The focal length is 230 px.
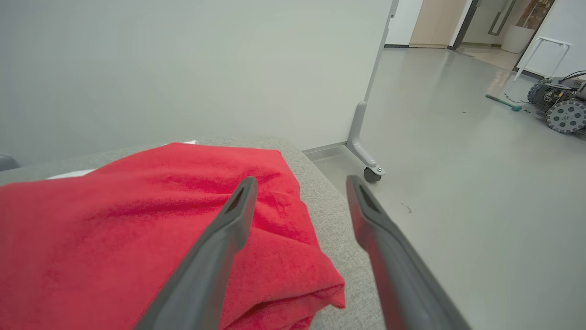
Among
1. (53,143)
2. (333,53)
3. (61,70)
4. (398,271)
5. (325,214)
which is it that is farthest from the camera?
(333,53)

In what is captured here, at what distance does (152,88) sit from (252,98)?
237 millimetres

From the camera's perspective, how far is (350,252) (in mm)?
199

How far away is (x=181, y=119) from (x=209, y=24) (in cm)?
23.0

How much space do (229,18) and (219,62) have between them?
0.094 m

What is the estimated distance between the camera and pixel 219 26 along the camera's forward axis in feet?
1.578

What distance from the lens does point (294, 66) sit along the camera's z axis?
2.030 ft

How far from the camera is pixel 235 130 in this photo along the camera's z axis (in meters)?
0.650

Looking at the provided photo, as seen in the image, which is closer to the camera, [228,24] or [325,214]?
[325,214]

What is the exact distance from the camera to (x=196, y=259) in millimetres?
66

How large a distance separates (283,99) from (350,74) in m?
0.239

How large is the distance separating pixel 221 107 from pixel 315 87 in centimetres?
29.1

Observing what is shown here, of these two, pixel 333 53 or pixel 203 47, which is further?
pixel 333 53

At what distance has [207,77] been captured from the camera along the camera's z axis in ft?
1.740

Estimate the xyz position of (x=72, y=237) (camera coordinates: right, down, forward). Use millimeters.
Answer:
(-120, 40, 118)

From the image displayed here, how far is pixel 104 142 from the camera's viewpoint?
0.510m

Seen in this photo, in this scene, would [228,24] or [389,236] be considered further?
[228,24]

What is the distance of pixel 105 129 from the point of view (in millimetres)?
498

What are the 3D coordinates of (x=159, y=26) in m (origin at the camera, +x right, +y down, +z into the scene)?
(-0.261, -0.271, 0.433)

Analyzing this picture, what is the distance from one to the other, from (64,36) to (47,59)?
2.15 inches

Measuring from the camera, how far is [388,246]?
0.235 feet

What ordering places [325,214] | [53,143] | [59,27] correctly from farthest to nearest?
[53,143] → [59,27] → [325,214]

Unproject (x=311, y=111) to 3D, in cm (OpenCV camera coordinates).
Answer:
(6.3, -17.3, 74.2)
